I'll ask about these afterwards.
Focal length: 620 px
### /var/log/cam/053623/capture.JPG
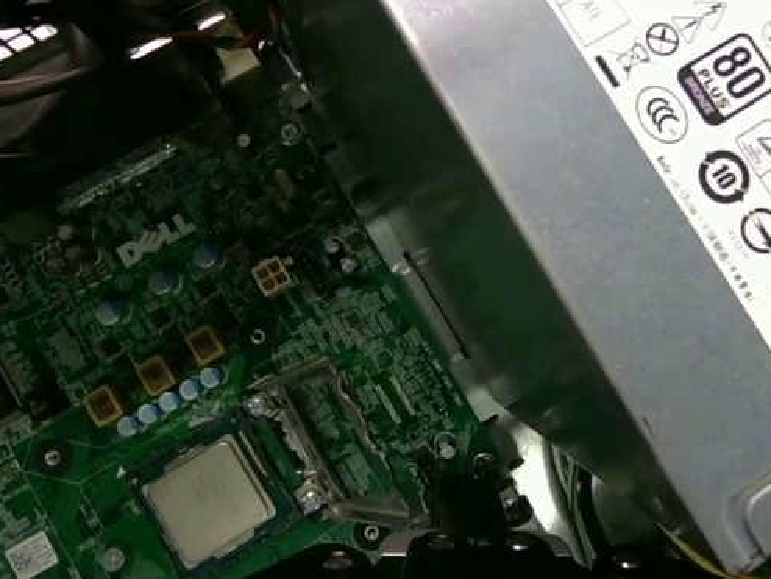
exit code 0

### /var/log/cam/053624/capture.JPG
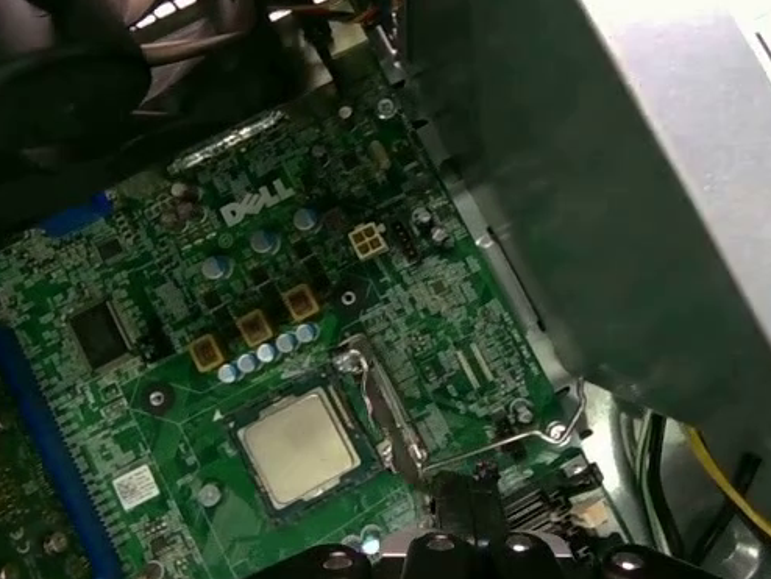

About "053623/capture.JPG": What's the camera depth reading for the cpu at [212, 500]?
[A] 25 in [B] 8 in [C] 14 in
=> B
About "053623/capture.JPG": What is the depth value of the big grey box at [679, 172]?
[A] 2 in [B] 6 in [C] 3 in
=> C
